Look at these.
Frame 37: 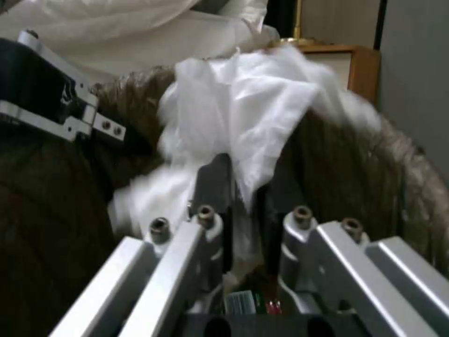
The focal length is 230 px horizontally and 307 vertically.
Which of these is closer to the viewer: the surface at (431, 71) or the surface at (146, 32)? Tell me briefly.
The closer one is the surface at (146, 32).
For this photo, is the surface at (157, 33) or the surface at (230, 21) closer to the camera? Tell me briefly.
The surface at (157, 33), by the look of it.
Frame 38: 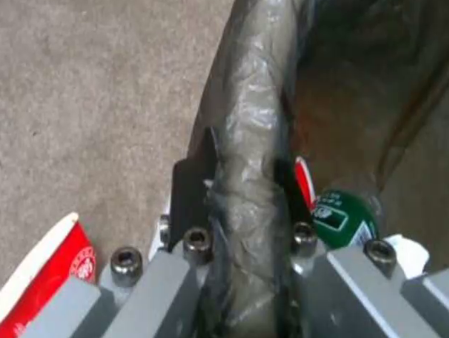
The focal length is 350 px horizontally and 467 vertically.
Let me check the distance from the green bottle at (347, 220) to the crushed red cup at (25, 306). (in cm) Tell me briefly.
About 29.4 centimeters, straight-line.
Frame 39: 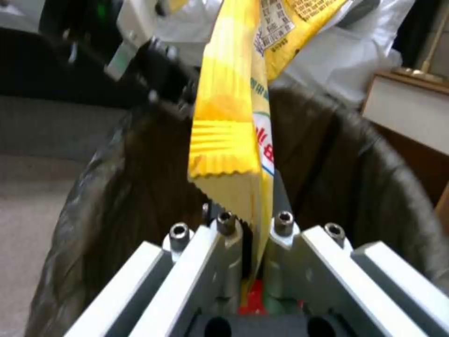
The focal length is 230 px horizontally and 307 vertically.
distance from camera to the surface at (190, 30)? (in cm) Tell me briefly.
Depth: 64.1 centimeters.
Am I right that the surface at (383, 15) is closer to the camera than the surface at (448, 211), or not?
No
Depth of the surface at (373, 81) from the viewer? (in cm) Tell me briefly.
The surface at (373, 81) sits about 100.1 centimeters away.
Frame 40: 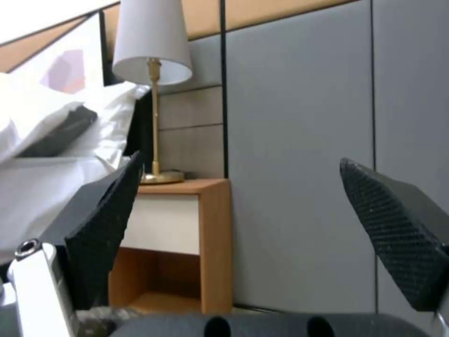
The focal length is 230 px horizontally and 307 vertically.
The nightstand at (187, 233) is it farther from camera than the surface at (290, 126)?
No
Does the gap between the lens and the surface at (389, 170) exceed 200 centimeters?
No
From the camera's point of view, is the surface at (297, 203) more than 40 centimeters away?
Yes
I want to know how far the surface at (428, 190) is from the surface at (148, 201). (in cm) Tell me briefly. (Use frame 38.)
Roughly 31.3 centimeters.
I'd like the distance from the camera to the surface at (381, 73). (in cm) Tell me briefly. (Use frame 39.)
About 96.7 centimeters.
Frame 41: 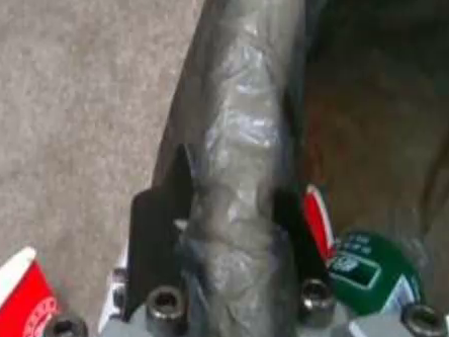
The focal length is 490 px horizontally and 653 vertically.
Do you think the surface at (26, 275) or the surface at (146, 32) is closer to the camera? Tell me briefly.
The surface at (26, 275) is closer to the camera.
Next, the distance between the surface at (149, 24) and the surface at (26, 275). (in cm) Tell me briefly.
approx 31.0 centimeters
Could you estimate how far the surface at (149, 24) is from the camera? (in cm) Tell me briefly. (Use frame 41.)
Close to 57.8 centimeters.
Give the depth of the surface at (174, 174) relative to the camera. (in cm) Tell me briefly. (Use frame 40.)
About 86.5 centimeters.
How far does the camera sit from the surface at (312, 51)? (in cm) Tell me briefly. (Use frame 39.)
Close to 85.7 centimeters.
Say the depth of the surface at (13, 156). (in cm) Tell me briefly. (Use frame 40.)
59.4 centimeters.
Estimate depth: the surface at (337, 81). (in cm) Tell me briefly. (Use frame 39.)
Approximately 94.8 centimeters.
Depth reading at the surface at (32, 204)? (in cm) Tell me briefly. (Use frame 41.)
Roughly 44.7 centimeters.
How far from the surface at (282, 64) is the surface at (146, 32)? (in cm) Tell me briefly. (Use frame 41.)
Just about 47.3 centimeters.
